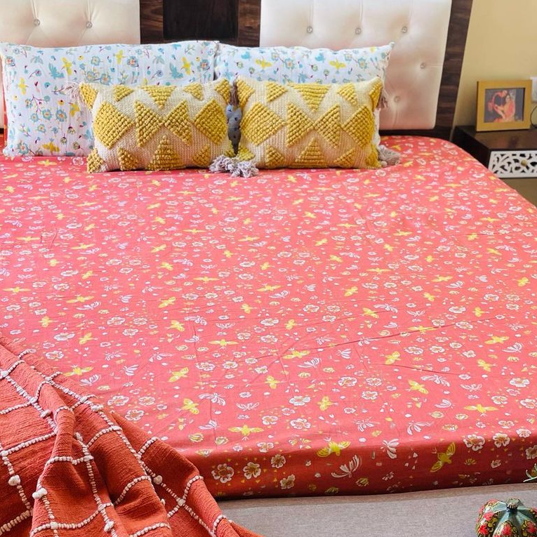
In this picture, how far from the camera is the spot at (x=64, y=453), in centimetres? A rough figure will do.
239 centimetres or so.
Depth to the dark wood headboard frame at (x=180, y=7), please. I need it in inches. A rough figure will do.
About 148 inches from the camera.
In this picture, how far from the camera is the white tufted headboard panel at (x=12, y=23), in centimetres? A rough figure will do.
The depth is 368 centimetres.
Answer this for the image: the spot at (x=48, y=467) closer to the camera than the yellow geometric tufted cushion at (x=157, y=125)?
Yes
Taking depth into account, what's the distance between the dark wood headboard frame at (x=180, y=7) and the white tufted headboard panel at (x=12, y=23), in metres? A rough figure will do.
Looks like 0.52 metres.
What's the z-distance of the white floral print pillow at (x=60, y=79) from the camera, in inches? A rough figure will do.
Around 142 inches.
